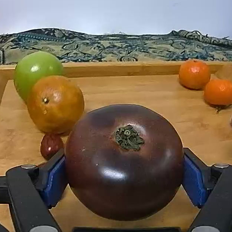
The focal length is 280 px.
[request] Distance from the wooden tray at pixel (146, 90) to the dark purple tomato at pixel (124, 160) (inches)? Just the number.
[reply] 9.2
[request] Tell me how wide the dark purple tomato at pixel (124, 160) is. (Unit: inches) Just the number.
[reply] 2.2
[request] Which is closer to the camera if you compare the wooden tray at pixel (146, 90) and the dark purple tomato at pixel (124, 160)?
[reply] dark purple tomato
